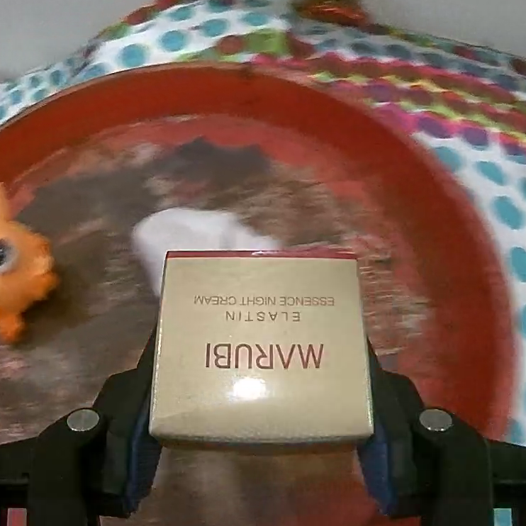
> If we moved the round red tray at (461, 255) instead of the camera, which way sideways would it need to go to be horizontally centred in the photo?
Left
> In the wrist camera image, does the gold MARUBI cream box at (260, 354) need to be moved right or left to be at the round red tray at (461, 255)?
Right
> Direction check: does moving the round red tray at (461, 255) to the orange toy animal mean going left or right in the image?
Left
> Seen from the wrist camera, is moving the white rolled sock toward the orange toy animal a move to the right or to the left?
Left
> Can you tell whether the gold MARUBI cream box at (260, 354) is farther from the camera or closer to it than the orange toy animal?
Closer
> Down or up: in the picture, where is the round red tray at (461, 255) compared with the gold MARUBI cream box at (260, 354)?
Up
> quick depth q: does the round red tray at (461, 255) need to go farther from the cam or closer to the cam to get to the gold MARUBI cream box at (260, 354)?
Closer
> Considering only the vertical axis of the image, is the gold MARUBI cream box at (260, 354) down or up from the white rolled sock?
Down
